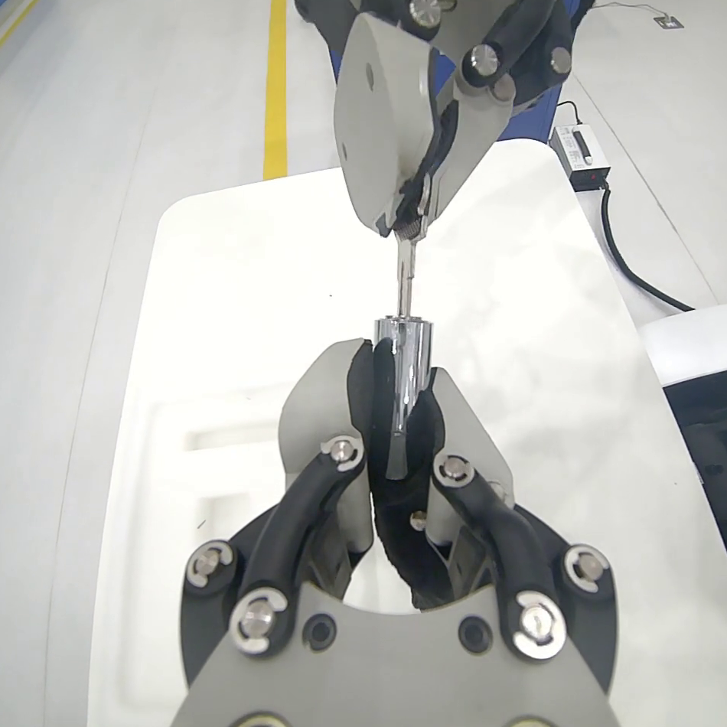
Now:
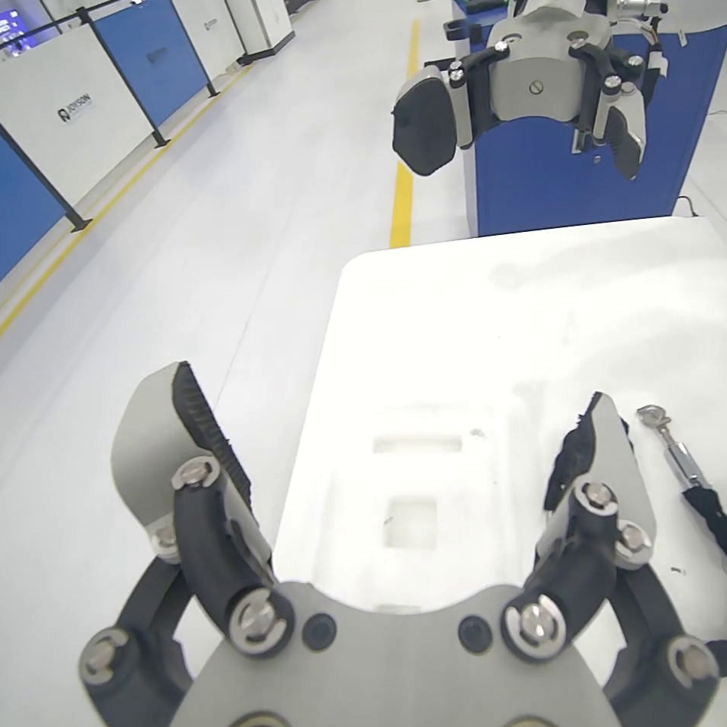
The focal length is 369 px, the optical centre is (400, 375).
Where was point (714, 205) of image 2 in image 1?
[599, 110]
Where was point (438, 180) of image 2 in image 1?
[315, 78]
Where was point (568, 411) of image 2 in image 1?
hidden
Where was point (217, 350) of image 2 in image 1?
[74, 312]
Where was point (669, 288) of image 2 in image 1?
[510, 224]
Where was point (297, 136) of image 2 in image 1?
[141, 30]
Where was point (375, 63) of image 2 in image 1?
out of view
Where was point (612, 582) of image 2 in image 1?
on the gripper
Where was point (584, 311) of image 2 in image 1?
[422, 256]
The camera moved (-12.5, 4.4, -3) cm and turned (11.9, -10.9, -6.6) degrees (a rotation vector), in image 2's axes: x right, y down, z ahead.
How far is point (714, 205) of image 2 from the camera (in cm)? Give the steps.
Match in image 1: (599, 110)
Lens distortion: too large to triangulate
Depth by eye ≈ 147.6 cm
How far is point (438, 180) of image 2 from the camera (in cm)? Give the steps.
Match in image 1: (315, 78)
Lens distortion: too large to triangulate
Depth by eye ≈ 195.7 cm
